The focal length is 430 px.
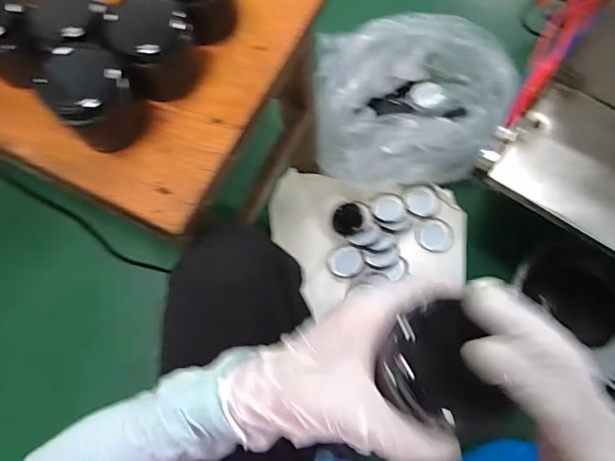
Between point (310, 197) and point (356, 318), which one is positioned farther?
point (310, 197)

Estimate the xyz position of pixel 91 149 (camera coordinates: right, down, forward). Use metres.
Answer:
(-0.190, -0.071, 0.382)

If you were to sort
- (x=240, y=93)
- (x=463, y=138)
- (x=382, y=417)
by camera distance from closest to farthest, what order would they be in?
(x=382, y=417)
(x=240, y=93)
(x=463, y=138)

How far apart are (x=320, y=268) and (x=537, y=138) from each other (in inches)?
15.67

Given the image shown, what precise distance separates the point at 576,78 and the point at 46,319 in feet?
3.154

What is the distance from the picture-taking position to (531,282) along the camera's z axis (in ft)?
2.582

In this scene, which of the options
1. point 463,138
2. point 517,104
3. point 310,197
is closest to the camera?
point 517,104

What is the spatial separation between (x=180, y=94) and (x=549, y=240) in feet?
2.221

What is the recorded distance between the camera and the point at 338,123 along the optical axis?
73.1 cm

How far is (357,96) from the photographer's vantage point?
78.3 centimetres

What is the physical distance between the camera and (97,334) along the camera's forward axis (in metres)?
0.872

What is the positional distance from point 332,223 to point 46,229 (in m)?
0.559

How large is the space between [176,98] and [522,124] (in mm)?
418

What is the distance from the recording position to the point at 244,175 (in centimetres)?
56.1

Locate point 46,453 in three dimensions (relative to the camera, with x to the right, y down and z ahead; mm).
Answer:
(-172, 147, 289)

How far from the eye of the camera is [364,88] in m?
0.792

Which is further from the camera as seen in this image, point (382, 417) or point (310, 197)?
point (310, 197)

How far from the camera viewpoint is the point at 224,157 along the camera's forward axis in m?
0.381

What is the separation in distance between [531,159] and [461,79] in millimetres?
363

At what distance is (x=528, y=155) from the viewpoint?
0.564m

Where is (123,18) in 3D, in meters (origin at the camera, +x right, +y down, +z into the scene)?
(-0.152, -0.175, 0.355)

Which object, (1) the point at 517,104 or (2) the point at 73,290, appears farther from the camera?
(2) the point at 73,290

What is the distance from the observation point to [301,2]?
16.58 inches
